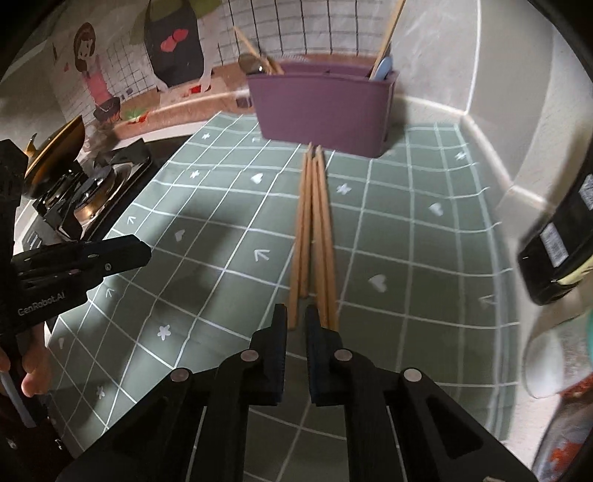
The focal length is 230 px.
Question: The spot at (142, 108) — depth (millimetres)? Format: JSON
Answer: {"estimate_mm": 413}

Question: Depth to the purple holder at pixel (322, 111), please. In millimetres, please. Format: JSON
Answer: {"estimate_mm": 231}

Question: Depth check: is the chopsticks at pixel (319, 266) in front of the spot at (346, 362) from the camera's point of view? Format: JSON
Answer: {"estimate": false}

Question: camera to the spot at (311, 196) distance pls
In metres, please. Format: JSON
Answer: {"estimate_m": 0.222}

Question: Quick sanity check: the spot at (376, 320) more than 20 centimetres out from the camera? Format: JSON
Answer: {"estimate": false}

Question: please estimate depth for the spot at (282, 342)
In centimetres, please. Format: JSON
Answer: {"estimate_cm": 8.8}

